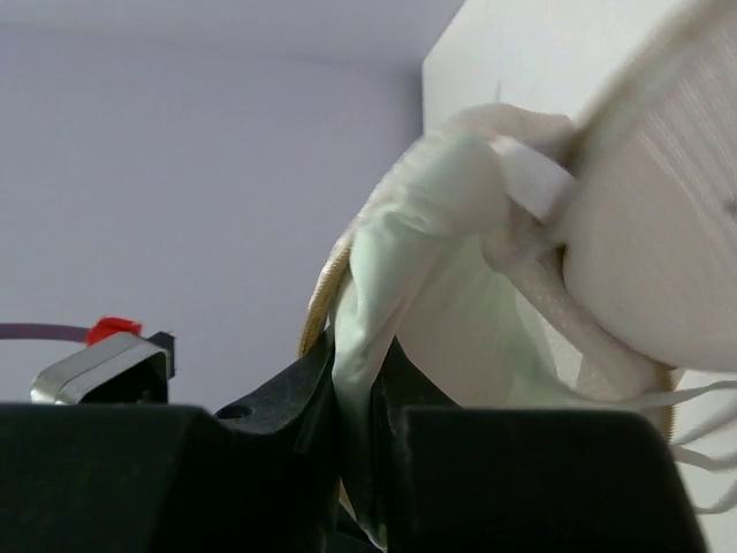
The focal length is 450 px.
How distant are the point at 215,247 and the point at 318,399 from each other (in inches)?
27.08

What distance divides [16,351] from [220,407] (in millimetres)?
288

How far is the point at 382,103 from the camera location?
82.3 centimetres

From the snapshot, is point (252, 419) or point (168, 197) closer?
point (252, 419)

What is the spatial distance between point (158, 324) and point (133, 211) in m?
0.178

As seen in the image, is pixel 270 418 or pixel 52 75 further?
pixel 52 75

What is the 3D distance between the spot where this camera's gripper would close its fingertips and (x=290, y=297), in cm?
61.5

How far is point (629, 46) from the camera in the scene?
350 mm

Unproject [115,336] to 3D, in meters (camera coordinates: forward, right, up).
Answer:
(0.188, -0.110, -0.026)

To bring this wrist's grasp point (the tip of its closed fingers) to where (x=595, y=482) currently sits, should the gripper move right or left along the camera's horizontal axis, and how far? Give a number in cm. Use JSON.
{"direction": "right", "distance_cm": 2.0}

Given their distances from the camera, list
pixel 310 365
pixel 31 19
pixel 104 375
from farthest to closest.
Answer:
pixel 31 19 > pixel 104 375 > pixel 310 365

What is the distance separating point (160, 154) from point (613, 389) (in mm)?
721

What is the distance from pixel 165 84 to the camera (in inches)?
28.33

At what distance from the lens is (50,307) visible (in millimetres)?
647

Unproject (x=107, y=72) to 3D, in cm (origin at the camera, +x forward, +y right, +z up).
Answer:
(69.7, -42.1, 31.5)

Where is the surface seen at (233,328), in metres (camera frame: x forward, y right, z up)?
(0.718, -0.230, -0.087)

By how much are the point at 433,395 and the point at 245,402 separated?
0.034m

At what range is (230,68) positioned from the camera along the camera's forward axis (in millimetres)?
751

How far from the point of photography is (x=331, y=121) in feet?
2.601

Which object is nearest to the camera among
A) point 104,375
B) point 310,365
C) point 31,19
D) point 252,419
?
point 252,419

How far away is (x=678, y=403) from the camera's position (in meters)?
0.305

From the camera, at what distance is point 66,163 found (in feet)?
2.200

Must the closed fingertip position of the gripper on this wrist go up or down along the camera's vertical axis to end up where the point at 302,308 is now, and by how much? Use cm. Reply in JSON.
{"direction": "down", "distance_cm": 3.8}

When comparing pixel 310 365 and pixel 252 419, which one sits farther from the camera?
pixel 310 365

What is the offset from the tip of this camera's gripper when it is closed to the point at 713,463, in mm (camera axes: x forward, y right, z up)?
(135, 218, -102)

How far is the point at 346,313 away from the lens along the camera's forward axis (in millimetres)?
110
